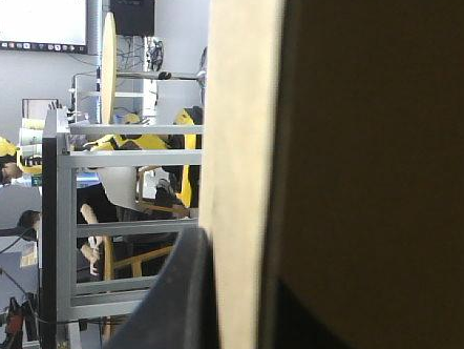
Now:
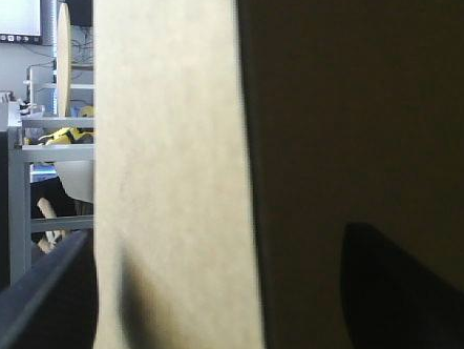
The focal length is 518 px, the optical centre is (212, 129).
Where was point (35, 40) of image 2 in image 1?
[80, 49]
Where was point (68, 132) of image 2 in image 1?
[112, 139]
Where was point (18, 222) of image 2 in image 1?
[64, 226]
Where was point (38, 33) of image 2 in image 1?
[83, 42]
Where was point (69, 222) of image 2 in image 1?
[112, 228]
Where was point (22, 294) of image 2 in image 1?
on the gripper
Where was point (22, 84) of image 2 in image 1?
[68, 92]
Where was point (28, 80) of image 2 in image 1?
[74, 88]
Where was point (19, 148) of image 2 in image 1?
[67, 154]
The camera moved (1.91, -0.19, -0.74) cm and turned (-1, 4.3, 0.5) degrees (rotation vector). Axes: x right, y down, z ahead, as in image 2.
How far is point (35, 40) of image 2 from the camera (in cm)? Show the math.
Same point in image 1: (80, 49)
Lens distortion: small
Corrected for the turn = (80, 49) rotated by (1, -4.3, -0.5) degrees = (37, 39)
Parallax in x = 37 - 35 = 2 px, too small to triangulate
Depth by eye ≈ 647.1 cm
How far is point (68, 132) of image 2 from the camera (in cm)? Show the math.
Same point in image 1: (112, 139)
Lens distortion: small
Corrected for the turn = (112, 139) rotated by (1, -4.3, -0.5) degrees = (71, 131)
Parallax in x = 71 - 68 = 3 px, too small to triangulate
Depth by eye ≈ 350.6 cm
